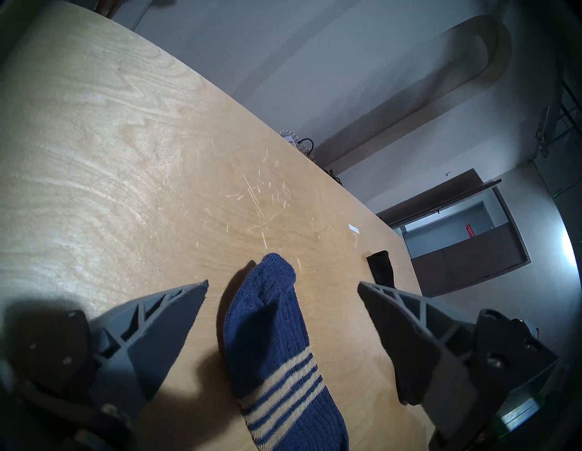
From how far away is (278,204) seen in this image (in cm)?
25.0

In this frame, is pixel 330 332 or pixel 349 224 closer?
pixel 330 332

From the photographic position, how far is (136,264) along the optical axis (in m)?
0.115

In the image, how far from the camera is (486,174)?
314.6cm

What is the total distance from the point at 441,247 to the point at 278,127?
5074 mm

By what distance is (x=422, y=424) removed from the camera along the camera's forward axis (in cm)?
33.9

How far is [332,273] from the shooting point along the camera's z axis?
0.933 feet

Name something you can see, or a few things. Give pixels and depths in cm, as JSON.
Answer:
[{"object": "navy-blue ankle sock", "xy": [277, 353], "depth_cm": 15.6}]

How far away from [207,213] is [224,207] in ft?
0.062

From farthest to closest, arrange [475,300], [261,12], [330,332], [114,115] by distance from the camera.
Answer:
1. [475,300]
2. [261,12]
3. [330,332]
4. [114,115]

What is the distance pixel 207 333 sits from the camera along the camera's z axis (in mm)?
131

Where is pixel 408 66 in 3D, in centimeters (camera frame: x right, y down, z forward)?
(96.4, -124.6, 153.0)

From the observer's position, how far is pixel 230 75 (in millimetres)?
1442

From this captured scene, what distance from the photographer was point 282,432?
0.425 feet

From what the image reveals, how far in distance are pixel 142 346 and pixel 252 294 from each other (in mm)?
90

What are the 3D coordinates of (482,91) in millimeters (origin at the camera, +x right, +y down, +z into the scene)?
(1729, -1163, 1539)

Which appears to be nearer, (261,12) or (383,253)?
(383,253)

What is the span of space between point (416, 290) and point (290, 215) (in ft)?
2.067
